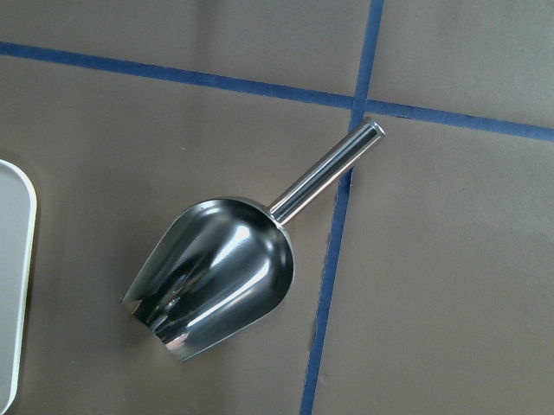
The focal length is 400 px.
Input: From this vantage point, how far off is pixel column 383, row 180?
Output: Looks like 32.6 centimetres.
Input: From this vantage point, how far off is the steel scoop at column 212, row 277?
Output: Looks like 30.3 centimetres.
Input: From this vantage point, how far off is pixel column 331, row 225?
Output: Looks like 32.9 centimetres.
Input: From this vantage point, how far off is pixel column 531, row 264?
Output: Looks like 33.3 centimetres.
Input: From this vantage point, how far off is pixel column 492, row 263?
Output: Looks like 33.2 centimetres.
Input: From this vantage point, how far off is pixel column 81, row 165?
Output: Looks like 32.4 centimetres.
